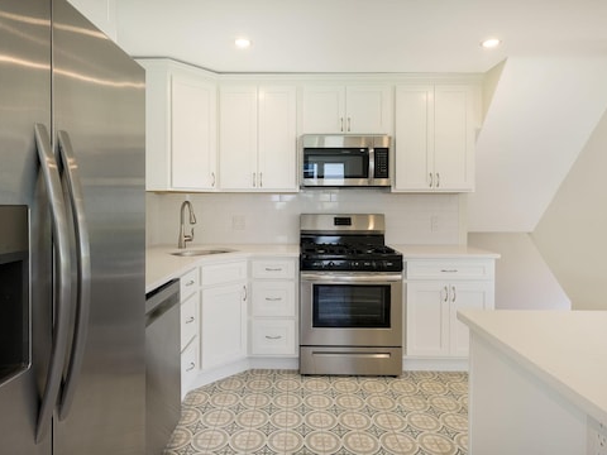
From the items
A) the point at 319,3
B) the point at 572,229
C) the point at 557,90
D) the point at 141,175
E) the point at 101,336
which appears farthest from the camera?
the point at 572,229

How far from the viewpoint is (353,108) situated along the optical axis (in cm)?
317

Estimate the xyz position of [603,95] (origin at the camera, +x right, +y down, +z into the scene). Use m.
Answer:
(2.37, -1.04, 3.07)

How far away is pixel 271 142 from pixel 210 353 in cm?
171

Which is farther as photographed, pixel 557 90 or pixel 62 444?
pixel 557 90

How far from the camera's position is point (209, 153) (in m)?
3.07

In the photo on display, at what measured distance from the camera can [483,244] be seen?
4.52 m

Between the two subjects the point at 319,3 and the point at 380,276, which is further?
the point at 380,276

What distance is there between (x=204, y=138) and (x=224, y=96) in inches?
16.1

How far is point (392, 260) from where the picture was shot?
9.27 ft

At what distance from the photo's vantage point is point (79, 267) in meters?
0.79

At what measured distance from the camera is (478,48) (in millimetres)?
2676

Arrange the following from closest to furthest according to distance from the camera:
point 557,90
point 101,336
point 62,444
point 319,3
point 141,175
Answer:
1. point 62,444
2. point 101,336
3. point 141,175
4. point 319,3
5. point 557,90

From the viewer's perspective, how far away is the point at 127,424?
1.13 m

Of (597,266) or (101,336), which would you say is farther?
(597,266)

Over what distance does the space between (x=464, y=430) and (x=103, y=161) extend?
7.41 feet

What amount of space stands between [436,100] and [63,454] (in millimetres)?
3240

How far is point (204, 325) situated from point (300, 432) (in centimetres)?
94

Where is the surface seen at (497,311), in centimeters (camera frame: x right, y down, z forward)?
(67, 29, 133)

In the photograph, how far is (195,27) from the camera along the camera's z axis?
7.72ft

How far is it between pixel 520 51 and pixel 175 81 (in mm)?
2500

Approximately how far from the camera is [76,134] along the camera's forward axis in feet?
2.85

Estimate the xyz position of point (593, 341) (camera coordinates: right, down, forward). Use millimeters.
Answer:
(744, 294, 999)
